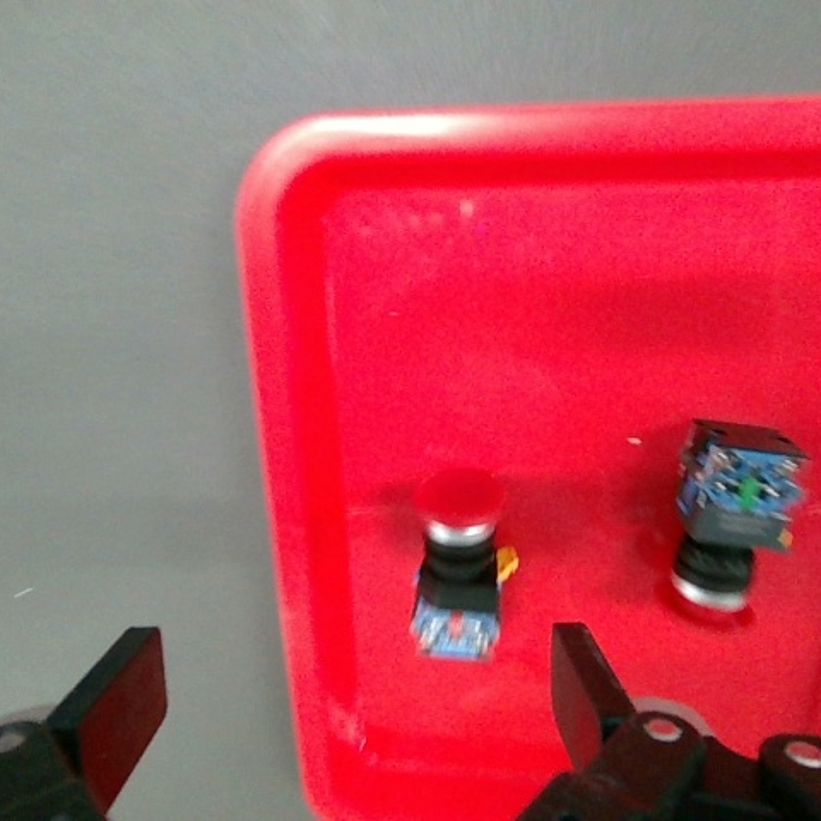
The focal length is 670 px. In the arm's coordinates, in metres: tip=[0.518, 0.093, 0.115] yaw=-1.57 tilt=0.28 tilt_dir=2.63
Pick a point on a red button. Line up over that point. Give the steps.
Red button: pixel (459, 496)
Spot straight below the gripper: (418, 469)
Error right in the image ≈ 0.018 m
Error up in the image ≈ -0.006 m
Image right, in the arm's axes = (cos(yaw), sin(yaw)) = (cos(-1.57), sin(-1.57)) = (0.001, -1.000)
Image up, in the arm's axes = (-sin(yaw), cos(yaw)) = (1.000, 0.001)
Move = error right × image right + error up × image up = 0.018 × (0.001, -1.000) + (-0.006) × (1.000, 0.001) = (-0.006, -0.018) m
New position = tip + move = (0.518, 0.093) + (-0.006, -0.018) = (0.512, 0.075) m
Length of the move = √((-0.006)² + (-0.018)²) = 0.019 m
Lined up before the move (within 0.02 m)? 0.019 < 0.02, so yes
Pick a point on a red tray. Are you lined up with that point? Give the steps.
Red tray: pixel (512, 291)
Spot straight below the gripper: (418, 469)
Error right in the image ≈ 0.036 m
Error up in the image ≈ 0.076 m
Image right, in the arm's axes = (cos(yaw), sin(yaw)) = (cos(-1.57), sin(-1.57)) = (0.001, -1.000)
Image up, in the arm's axes = (-sin(yaw), cos(yaw)) = (1.000, 0.001)
Move = error right × image right + error up × image up = 0.036 × (0.001, -1.000) + 0.076 × (1.000, 0.001) = (0.076, -0.036) m
New position = tip + move = (0.518, 0.093) + (0.076, -0.036) = (0.594, 0.057) m
Length of the move = √(0.076² + (-0.036)²) = 0.084 m
Lined up (within 0.02 m)? 0.084 ≥ 0.02, so no
